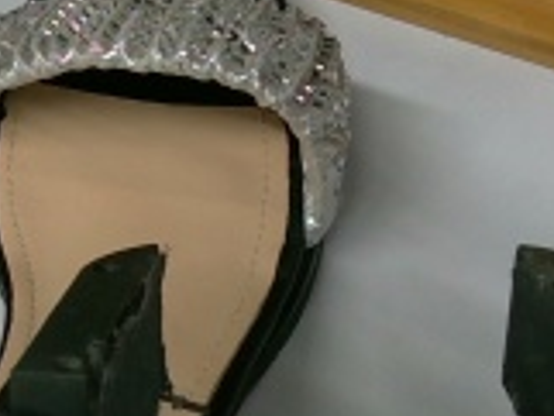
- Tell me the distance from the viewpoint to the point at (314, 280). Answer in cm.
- approx. 17.1 centimetres
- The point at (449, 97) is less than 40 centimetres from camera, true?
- yep
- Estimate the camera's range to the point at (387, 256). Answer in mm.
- approx. 174 millimetres
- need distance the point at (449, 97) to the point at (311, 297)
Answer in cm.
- approx. 6.4 centimetres
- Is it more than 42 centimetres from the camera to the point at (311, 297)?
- nope
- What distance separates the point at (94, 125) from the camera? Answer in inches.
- approx. 7.3 inches
